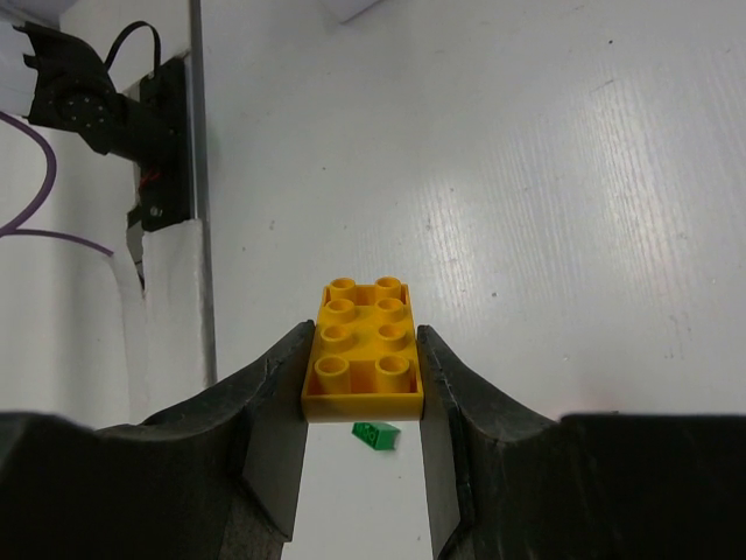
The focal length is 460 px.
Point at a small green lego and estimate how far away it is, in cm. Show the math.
Position in the image: (375, 435)
Endpoints: (356, 436), (396, 436)
Size in pixels = 396 - 356 = 40 px
Real size ≈ 3.2 cm
Depth = focal length · real size / size in pixels = 460 · 3.2 / 40 = 36.8 cm
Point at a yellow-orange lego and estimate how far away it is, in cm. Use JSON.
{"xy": [364, 350], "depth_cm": 13.5}
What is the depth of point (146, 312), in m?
0.505
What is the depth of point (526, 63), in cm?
33.7
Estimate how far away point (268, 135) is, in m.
0.455
